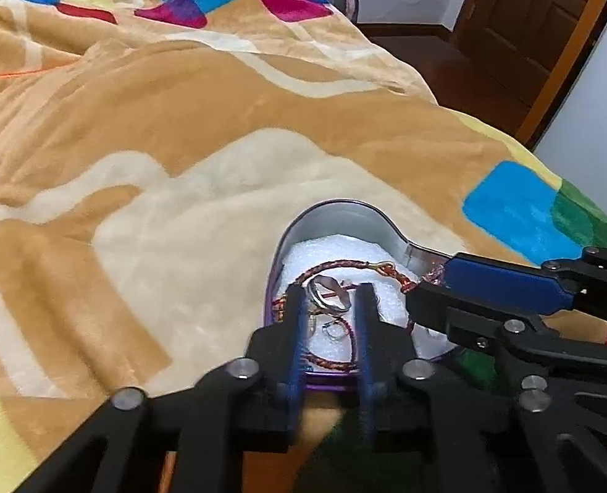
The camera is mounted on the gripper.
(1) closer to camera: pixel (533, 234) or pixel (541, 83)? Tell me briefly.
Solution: Looking at pixel (533, 234) and pixel (541, 83), the camera sits closer to pixel (533, 234).
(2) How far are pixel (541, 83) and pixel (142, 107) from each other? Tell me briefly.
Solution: Going straight from pixel (541, 83) to pixel (142, 107) covers 75.0 inches.
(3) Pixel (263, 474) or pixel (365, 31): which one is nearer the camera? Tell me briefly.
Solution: From the camera's viewpoint, the closer of pixel (263, 474) and pixel (365, 31) is pixel (263, 474).
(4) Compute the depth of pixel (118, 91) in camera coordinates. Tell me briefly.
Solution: The distance from the camera to pixel (118, 91) is 8.9 inches.
